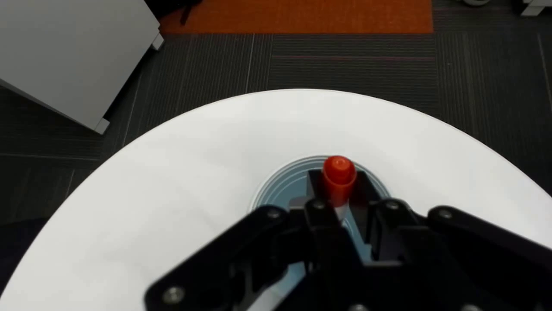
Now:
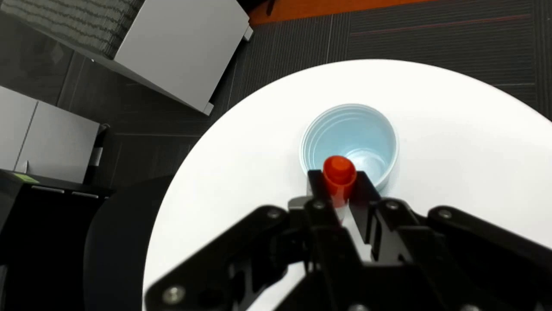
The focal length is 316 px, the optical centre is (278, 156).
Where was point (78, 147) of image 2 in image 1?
out of view
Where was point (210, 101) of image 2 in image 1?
[105, 117]
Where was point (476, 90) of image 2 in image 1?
[456, 139]
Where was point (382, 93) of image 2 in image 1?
[345, 135]
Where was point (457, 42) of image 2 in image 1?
[374, 76]
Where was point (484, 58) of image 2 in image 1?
[398, 94]
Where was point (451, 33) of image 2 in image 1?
[369, 66]
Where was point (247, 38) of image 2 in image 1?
[156, 47]
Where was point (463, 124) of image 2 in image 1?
[445, 181]
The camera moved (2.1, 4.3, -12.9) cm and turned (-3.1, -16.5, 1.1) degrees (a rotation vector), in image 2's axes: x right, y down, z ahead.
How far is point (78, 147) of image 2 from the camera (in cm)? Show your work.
Match in image 1: out of view, so can't triangulate
Estimated depth: about 150.4 cm
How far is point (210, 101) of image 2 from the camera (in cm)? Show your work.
Match in image 1: (105, 117)
Lens distortion: small
With the camera's turn undone = (105, 117) rotated by (3.1, 16.5, -1.1) degrees = (208, 107)
Shift in y = 107 - 101 = 6 px, too small to triangulate
Estimated depth: about 145.4 cm
